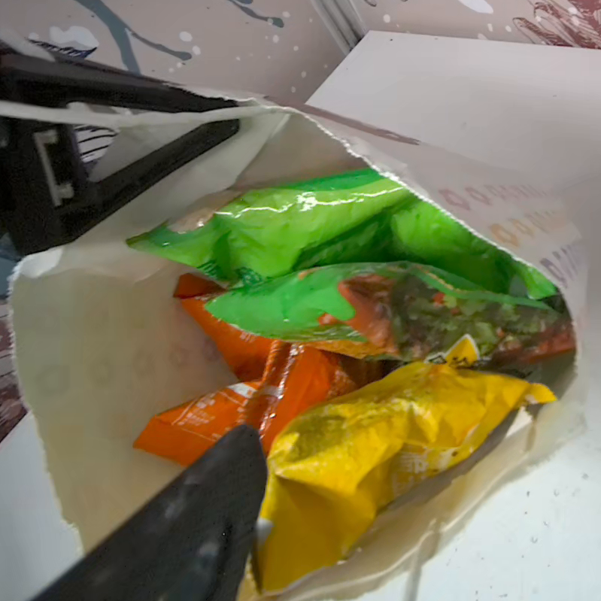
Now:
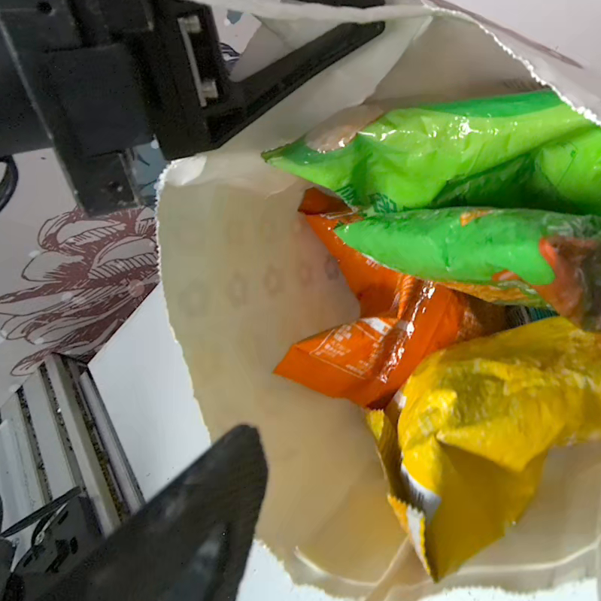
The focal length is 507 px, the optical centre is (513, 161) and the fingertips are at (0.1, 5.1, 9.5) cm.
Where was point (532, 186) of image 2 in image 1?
[393, 249]
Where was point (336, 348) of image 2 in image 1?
[199, 416]
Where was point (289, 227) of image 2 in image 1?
[161, 312]
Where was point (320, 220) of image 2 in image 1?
[194, 303]
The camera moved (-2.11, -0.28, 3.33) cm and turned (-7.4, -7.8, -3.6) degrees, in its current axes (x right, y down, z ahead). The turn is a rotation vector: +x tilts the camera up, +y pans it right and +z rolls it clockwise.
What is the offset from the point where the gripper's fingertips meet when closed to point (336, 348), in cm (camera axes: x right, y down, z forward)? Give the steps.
Match in image 1: (199, 416)
Lens distortion: small, but non-square pixels can throw off triangulation
Depth ~ 21.1 cm
Right of the camera ~ -7.4 cm
Down from the camera ~ 7.3 cm
Offset = (right, down, depth) - fingertips = (-7.4, 7.3, 21.1) - (0.1, 5.1, 9.5) = (-7.5, 2.2, 11.6) cm
Between the fingers? no
